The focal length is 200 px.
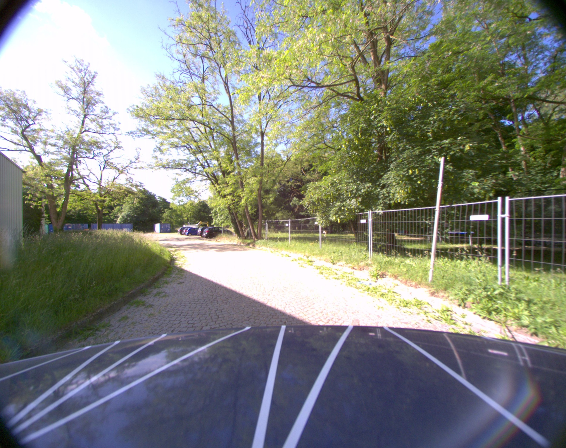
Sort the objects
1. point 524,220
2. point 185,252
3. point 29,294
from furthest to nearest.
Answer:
point 185,252 → point 524,220 → point 29,294

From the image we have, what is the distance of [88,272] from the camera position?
15.2 ft

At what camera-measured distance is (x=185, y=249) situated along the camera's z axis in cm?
1619

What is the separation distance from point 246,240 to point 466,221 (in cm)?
1567

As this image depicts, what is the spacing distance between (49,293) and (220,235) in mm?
21410

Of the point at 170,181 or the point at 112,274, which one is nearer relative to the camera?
the point at 112,274

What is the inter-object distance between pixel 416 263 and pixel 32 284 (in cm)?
1067

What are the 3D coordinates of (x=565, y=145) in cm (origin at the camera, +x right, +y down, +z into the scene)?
(1432, -411, 1013)

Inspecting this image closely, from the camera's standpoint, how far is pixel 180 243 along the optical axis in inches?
862

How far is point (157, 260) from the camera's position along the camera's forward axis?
9.08m

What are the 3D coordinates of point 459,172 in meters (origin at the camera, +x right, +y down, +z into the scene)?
(5.21, -1.58, 5.90)

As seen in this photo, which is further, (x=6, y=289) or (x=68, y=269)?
(x=68, y=269)

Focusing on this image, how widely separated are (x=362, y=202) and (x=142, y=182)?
106 feet

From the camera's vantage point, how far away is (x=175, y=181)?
2224 cm

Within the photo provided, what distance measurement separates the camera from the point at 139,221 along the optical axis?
6126 cm

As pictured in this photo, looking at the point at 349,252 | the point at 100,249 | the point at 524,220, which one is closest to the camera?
the point at 100,249

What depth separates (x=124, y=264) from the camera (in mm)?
5795

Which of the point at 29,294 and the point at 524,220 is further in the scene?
the point at 524,220

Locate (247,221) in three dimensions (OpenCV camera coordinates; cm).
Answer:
(-339, -47, 1864)

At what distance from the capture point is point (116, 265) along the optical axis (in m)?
5.24

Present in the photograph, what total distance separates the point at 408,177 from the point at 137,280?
8354 mm

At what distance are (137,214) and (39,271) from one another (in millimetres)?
69367

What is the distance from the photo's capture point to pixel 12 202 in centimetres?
899
